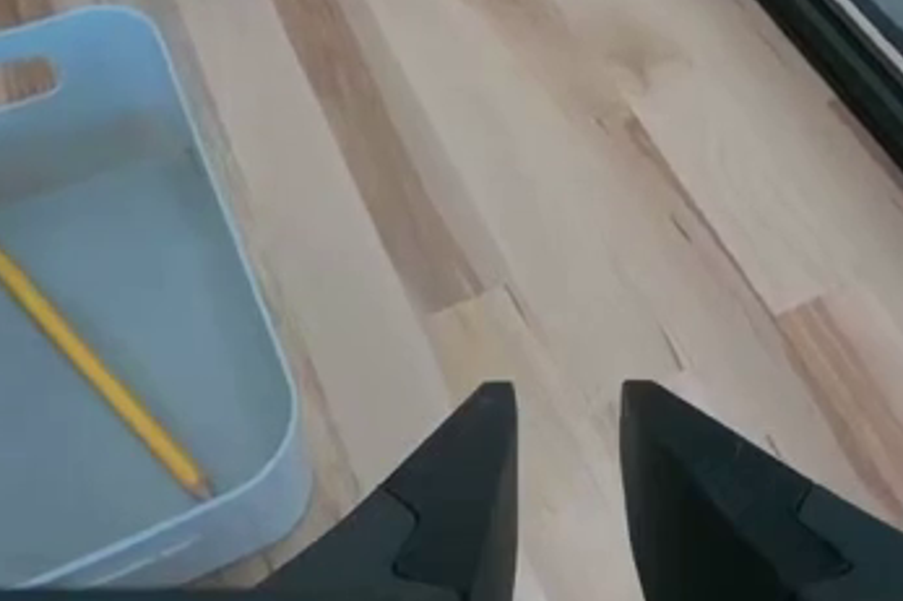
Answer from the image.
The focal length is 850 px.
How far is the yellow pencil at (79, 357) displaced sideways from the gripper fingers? Left: 6.5in.
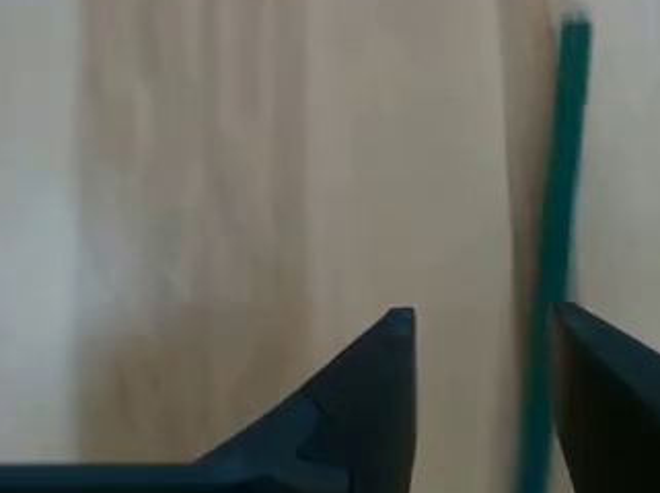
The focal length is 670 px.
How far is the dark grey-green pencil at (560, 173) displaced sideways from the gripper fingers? Right: 0.9in.
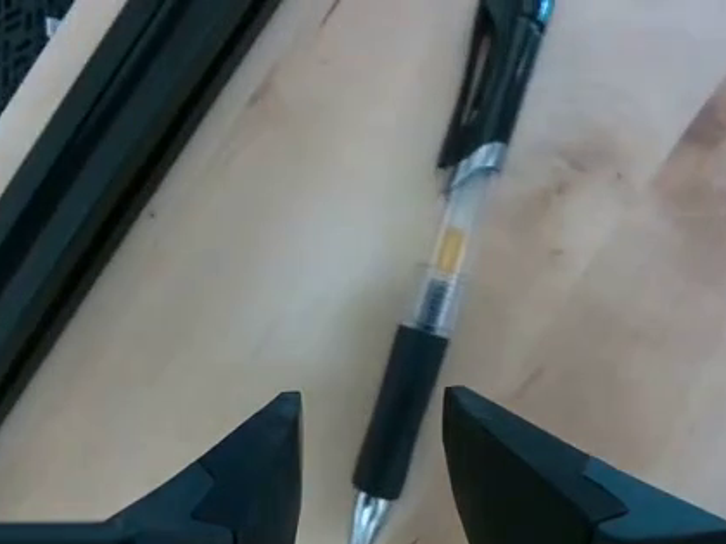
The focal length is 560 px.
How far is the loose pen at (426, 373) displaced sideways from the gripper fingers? Right: 0.5in.
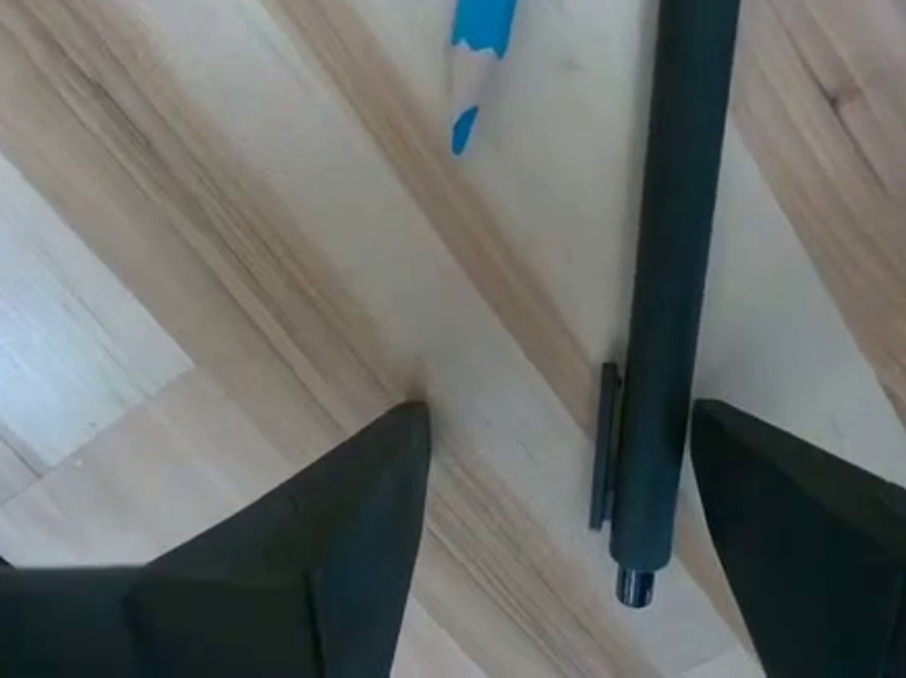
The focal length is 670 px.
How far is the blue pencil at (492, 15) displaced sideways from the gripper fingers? Left: 0.4in.
